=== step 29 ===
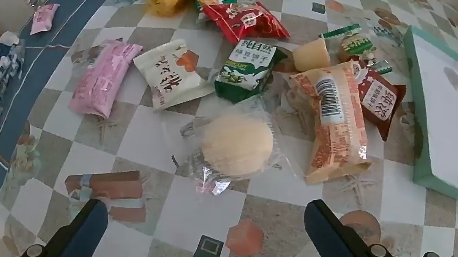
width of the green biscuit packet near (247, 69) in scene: 2 inches
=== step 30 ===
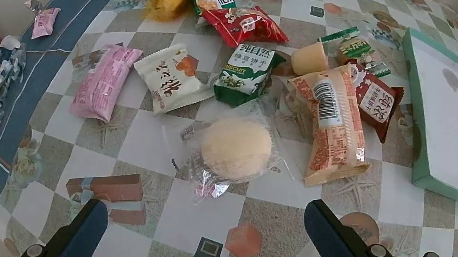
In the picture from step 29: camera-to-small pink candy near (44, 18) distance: 15 inches
